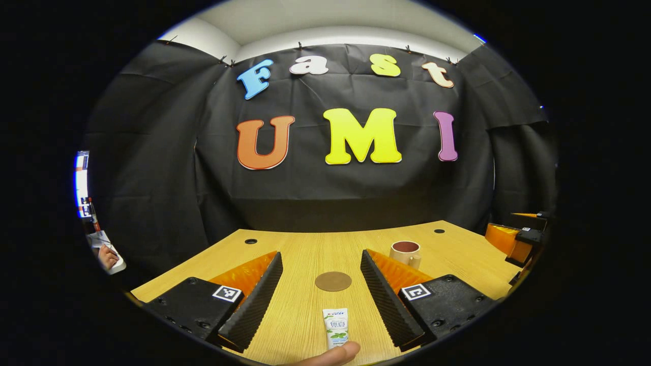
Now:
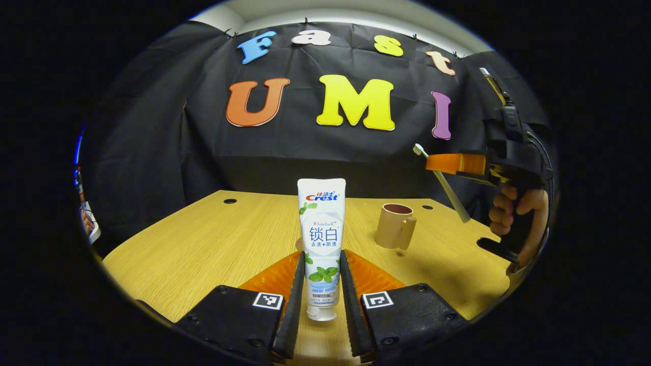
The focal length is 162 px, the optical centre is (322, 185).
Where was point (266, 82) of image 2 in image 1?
[272, 121]
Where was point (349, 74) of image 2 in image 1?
[351, 106]
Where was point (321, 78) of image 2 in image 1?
[325, 114]
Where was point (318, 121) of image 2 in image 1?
[327, 161]
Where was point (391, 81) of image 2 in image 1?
[393, 108]
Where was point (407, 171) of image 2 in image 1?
[417, 199]
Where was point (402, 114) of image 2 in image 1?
[407, 142]
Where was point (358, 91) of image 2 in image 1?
[362, 125]
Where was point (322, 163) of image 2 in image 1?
[335, 201]
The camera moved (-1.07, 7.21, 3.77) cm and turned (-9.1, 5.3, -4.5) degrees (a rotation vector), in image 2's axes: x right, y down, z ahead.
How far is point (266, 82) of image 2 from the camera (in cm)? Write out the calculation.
Match in image 1: (272, 121)
Lens distortion: too large to triangulate
Estimated depth ~ 57.2 cm
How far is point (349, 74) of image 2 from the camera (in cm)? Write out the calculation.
Match in image 1: (351, 106)
Lens distortion: too large to triangulate
Estimated depth ~ 58.8 cm
